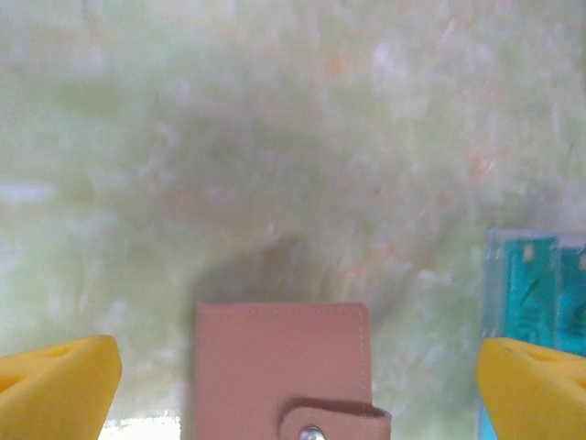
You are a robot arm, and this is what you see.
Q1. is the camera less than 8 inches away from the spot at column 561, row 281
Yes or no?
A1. No.

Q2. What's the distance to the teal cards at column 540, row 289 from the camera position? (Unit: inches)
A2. It's 10.0 inches away.

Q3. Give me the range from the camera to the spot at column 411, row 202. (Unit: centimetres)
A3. Roughly 24.5 centimetres.

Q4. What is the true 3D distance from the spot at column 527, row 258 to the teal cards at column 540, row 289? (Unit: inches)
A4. I get 0.9 inches.

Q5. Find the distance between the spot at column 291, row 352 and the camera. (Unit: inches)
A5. Estimated at 5.5 inches.

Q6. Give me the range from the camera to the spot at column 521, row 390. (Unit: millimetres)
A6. 75 millimetres or so.

